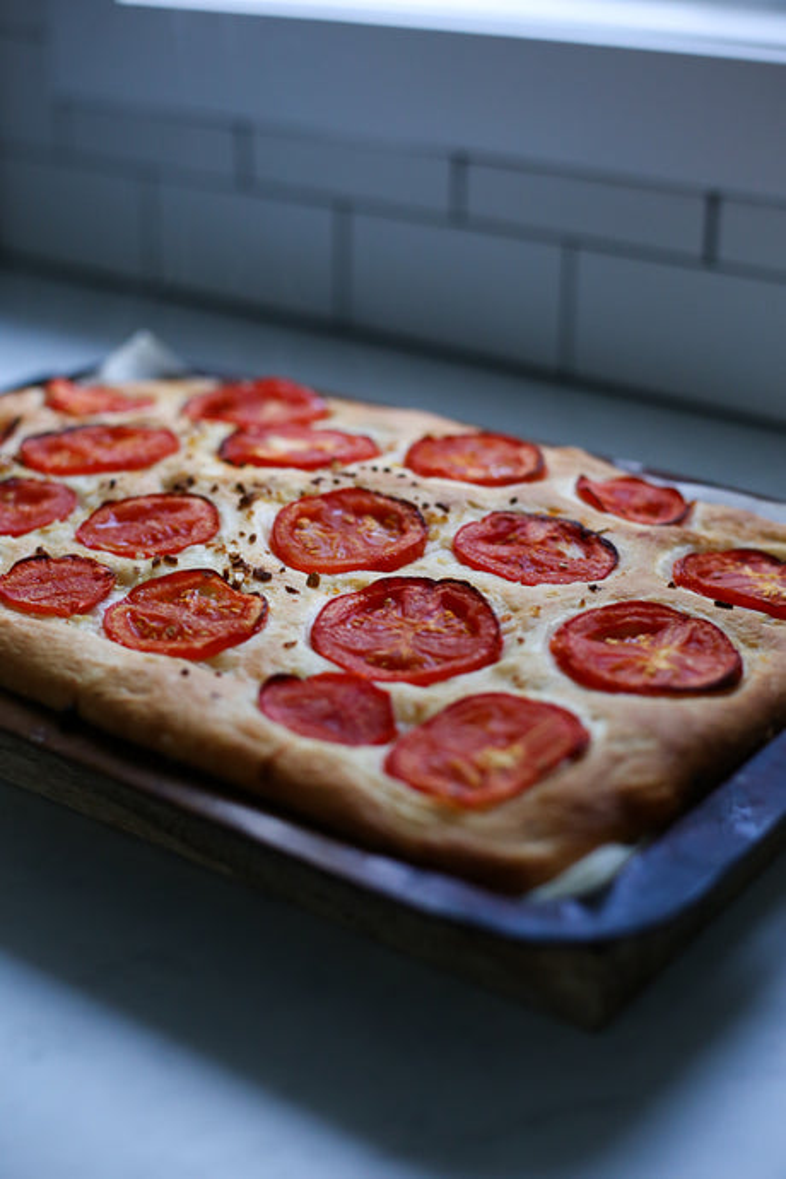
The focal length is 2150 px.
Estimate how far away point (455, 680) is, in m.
0.70
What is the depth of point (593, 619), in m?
0.72
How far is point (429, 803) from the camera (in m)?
0.65
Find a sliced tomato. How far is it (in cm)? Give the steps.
Position in the image: (486, 749)
Endpoints: (387, 769), (585, 730)
Size in pixels = √((585 − 387)² + (769 − 730)²) = 202 px
Actual size ≈ 6.3 cm
Distance = focal length × actual size ÷ size in pixels = 2150 × 6.3 ÷ 202 = 67.1 cm
